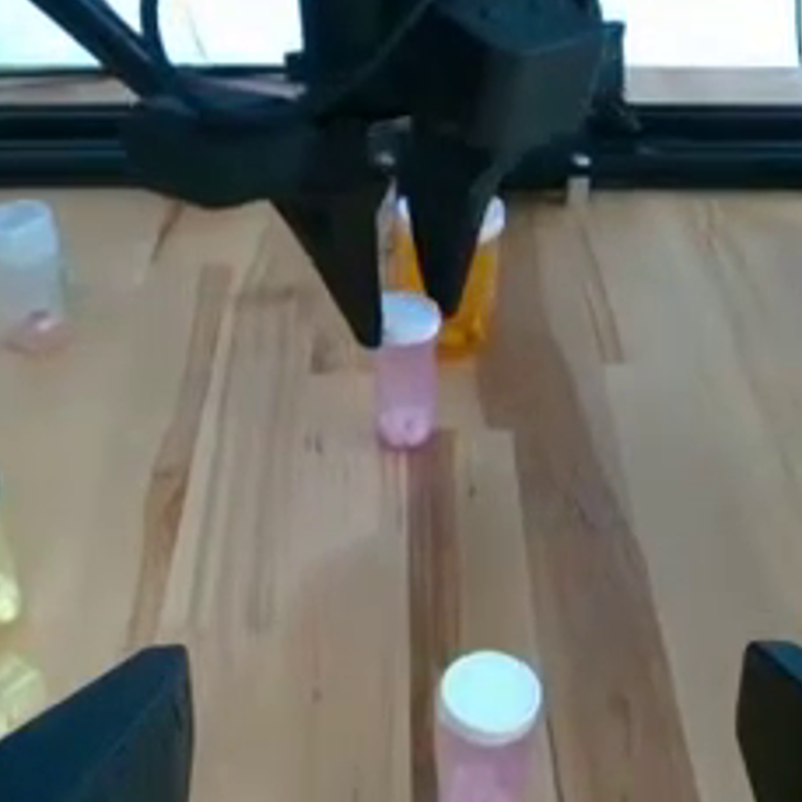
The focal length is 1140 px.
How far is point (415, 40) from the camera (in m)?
0.344
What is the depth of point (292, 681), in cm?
38.2
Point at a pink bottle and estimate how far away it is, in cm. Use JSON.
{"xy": [488, 684], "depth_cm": 30.1}
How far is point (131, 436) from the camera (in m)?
0.478
